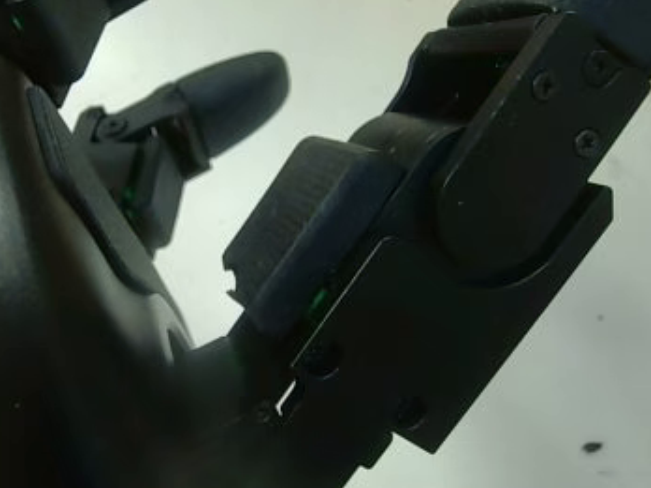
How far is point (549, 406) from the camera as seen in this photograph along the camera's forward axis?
0.196 meters

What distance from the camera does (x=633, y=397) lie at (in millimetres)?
189

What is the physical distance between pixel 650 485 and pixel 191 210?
20.1 centimetres

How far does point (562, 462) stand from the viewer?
0.627 ft

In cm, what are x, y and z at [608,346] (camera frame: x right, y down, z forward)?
(8.5, 3.1, 19.5)

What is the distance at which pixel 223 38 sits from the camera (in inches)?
12.05

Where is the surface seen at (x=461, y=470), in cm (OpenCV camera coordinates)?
(4.2, 7.3, 20.0)

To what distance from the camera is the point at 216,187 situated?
27.6 centimetres

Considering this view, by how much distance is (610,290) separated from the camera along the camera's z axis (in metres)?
0.199

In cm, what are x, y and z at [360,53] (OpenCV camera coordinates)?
(1.6, -9.0, 26.5)

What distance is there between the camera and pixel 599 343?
19.6 cm

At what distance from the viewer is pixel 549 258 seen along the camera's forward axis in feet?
0.188

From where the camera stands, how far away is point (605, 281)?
20.1 centimetres
